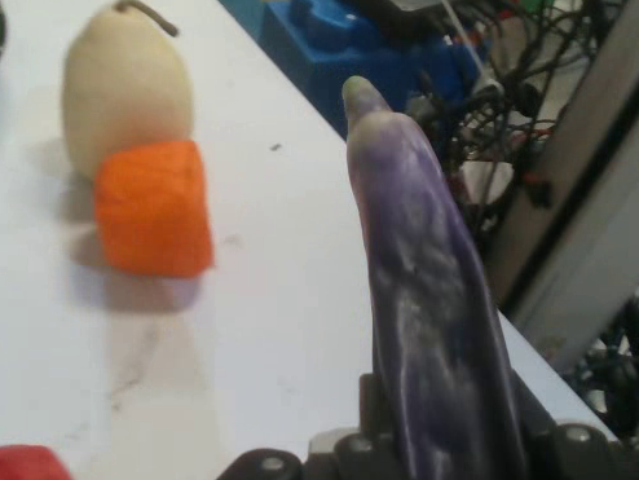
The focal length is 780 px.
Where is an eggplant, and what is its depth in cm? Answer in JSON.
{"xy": [443, 366], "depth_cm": 16.3}
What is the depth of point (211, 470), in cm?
31.9
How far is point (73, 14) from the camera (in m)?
0.52
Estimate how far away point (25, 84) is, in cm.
45.8
